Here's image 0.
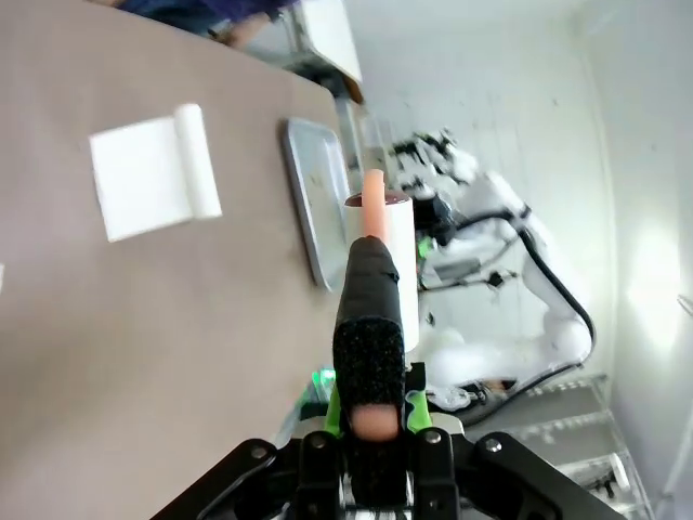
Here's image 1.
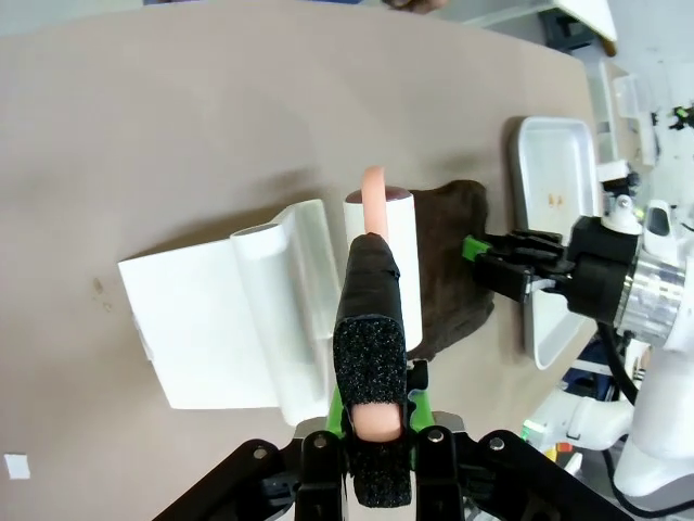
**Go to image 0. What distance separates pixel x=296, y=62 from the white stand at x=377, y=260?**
139.8 centimeters

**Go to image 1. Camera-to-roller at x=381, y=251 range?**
14.2 centimeters

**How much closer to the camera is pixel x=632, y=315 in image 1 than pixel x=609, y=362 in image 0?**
332.4 centimeters

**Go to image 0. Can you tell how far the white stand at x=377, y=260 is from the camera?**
13.4 centimeters

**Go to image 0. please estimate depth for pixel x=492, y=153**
342.1 centimeters

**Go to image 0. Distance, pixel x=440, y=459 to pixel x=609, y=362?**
466.4 centimeters

